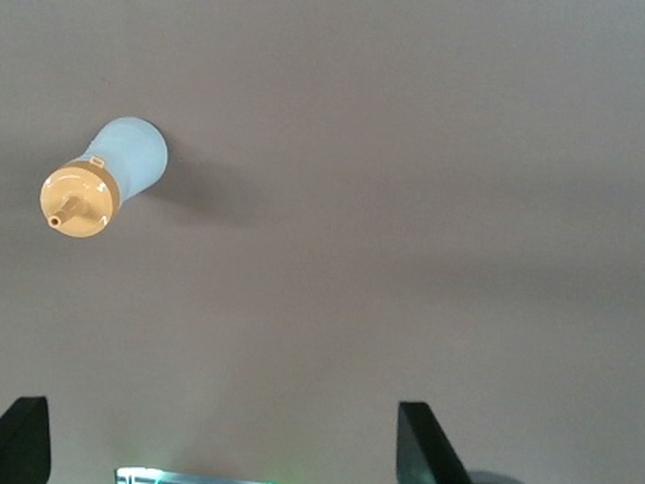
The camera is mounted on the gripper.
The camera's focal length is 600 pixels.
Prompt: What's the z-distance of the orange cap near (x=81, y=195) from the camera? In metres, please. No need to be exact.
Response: 0.42 metres.

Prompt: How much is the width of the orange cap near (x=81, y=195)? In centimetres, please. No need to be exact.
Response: 6 centimetres.

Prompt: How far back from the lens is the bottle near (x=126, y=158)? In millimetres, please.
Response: 479 millimetres.

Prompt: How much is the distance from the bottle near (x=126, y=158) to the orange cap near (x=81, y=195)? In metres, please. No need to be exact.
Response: 0.07 metres.

